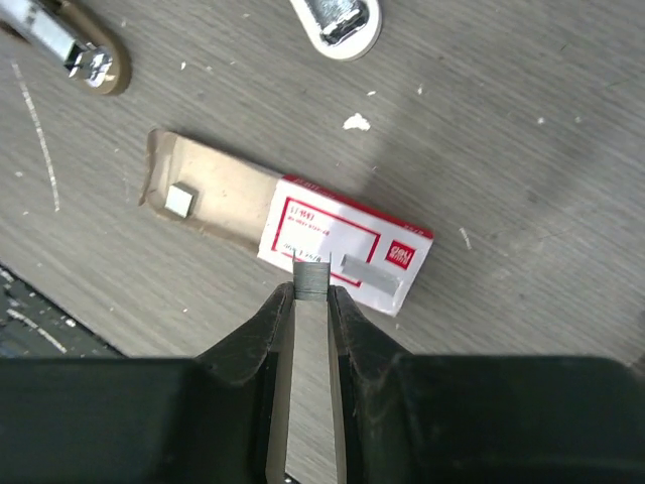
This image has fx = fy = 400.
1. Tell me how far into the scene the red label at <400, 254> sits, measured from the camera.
About 0.160 m.
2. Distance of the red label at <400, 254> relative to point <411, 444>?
About 0.127 m.
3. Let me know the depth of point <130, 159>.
About 0.198 m.
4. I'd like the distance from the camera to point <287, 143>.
About 0.172 m.
